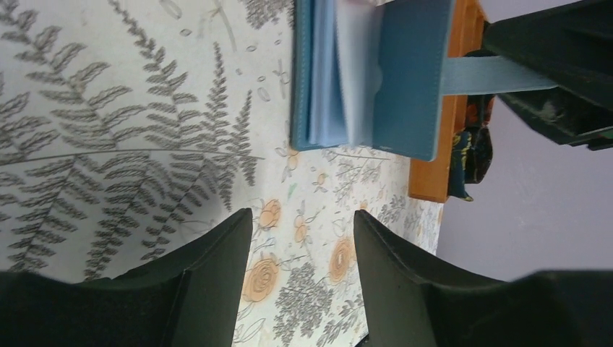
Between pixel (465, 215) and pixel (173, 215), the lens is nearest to pixel (173, 215).
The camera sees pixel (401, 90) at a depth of 21.1 centimetres.
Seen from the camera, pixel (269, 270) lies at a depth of 19.0 centimetres.
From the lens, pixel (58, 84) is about 9.2 centimetres away.
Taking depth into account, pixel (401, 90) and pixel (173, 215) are 16.3 centimetres apart.
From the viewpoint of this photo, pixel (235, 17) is 14.2 centimetres away.
